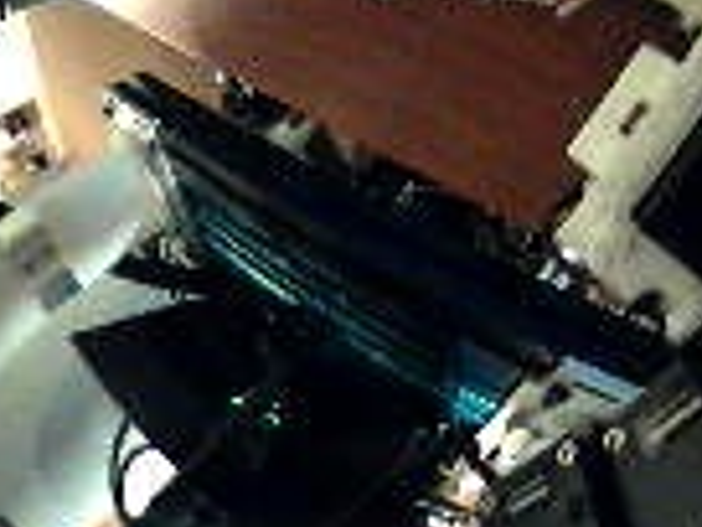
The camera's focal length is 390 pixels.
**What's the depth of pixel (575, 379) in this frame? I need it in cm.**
18.4 cm.

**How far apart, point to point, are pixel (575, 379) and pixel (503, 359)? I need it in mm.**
44 mm.

